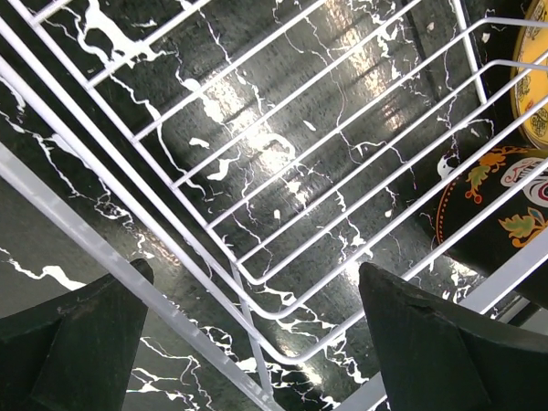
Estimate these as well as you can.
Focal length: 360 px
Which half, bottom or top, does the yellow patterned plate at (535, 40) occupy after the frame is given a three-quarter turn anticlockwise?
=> Bottom.
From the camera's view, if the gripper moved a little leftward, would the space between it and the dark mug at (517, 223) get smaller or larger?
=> Larger.
